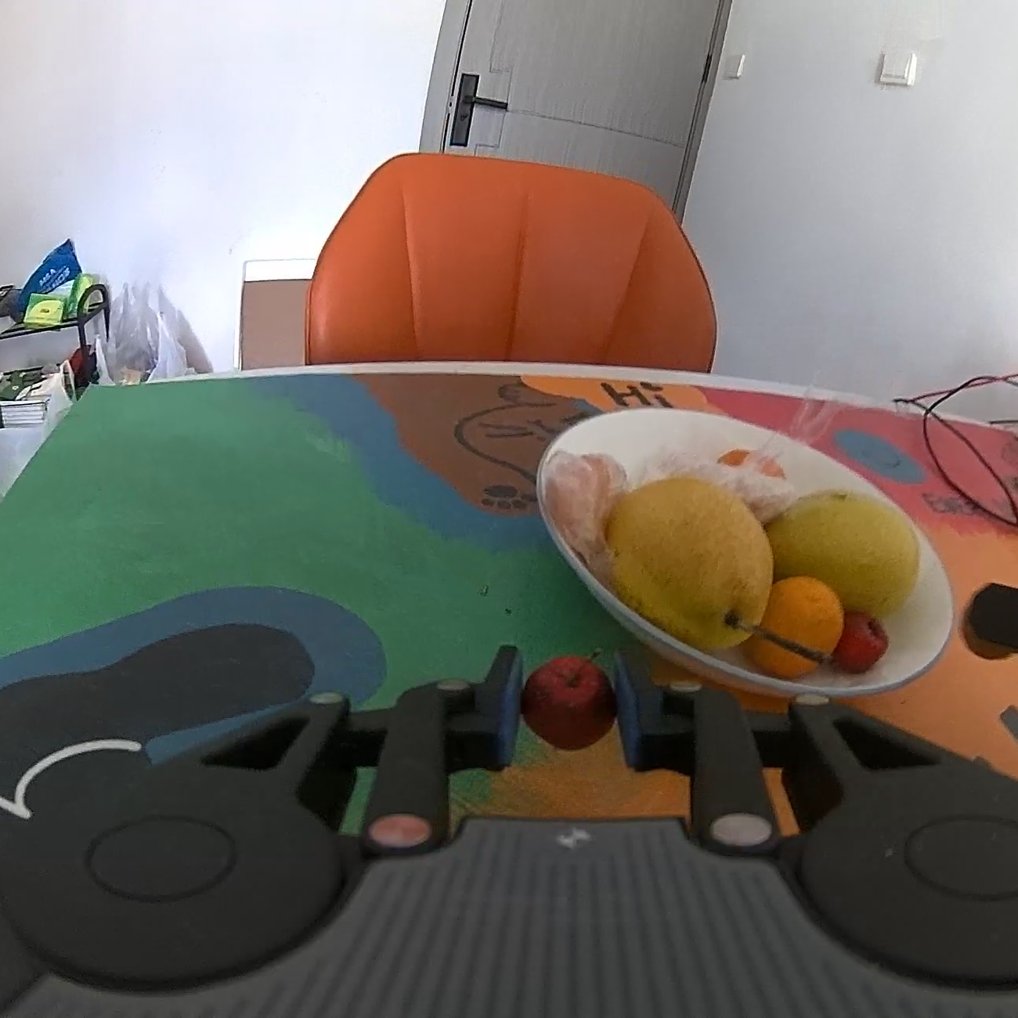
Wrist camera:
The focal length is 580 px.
> Find the true width of the small red apple at 567,698. Use centimeters.
2.0 cm
> Hey, which is nearer the camera, the white bowl at 632,436 or the small red fruit at 862,644?
the small red fruit
> What is the true 3D distance from the white bowl at 632,436 to the small red fruit at 862,644, in centimeters?
16.0 cm
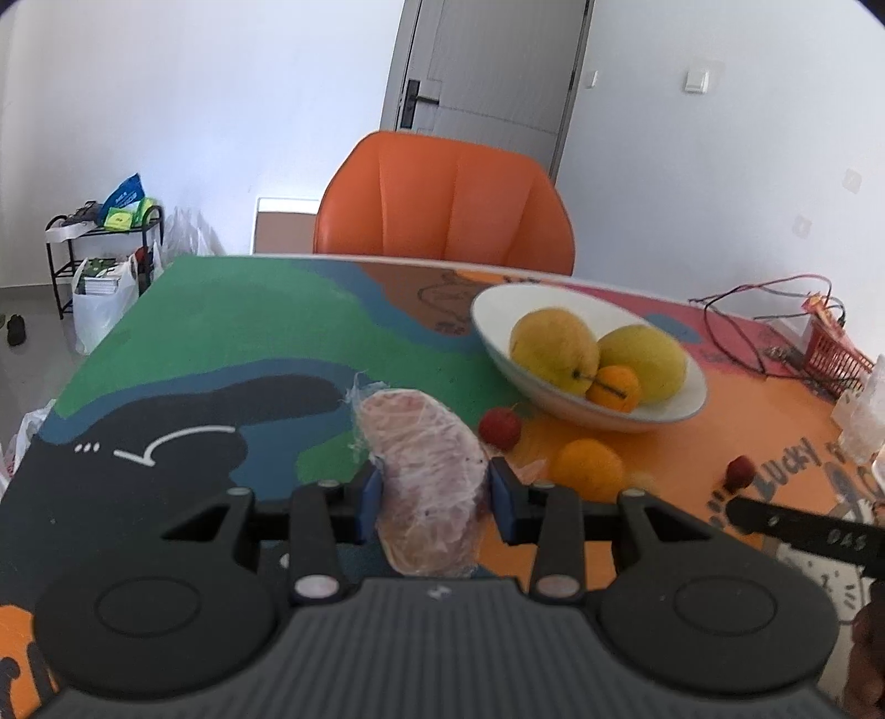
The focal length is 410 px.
> Find the true width of the small red fruit at 499,428. Use centimeters.
2.5 cm
> Hey, which is nearer the camera, the white bowl at 499,308 or the small red fruit at 499,428?
the small red fruit
> What is the true 3D distance from the small orange at 622,378 to the small red fruit at 499,428, in centimeters?
9.5 cm
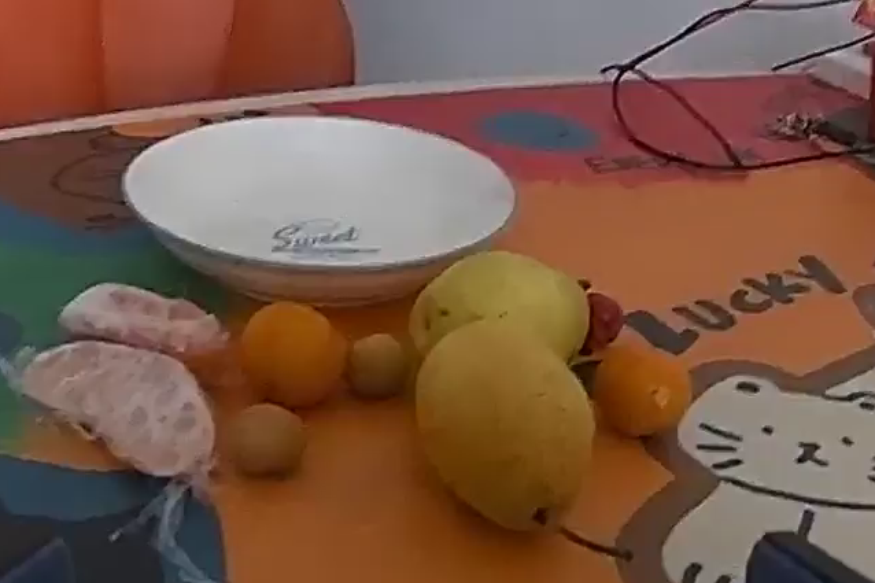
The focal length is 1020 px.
> Find the true width of the yellow pear at 505,413. Use centimeters.
7.2 cm
> Hey, which is nearer the camera, the yellow pear at 505,413 or the white bowl at 322,209?
the yellow pear
> What is the true 3D distance from the white bowl at 322,209 to the yellow pear at 505,413, in centimeters?
26.3 cm
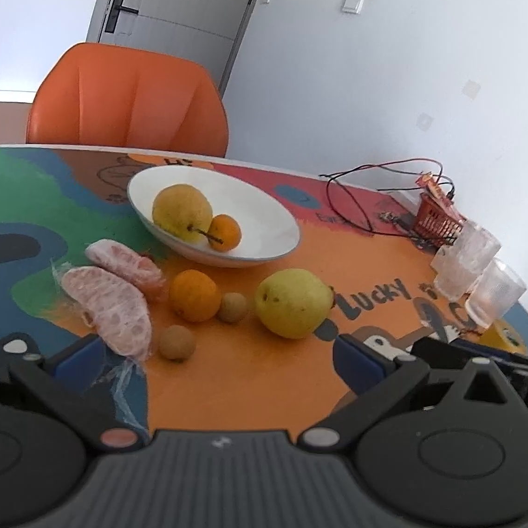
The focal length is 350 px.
> Find the true width of the orange at 194,298. Use centimeters.
4.4 cm
> Hey, which is nearer the camera, the white bowl at 269,229 or the pear at 181,210?
the pear
> What is the true 3D distance from the pear at 181,210 to the orange at 194,298, in centimeters?
9.1 cm
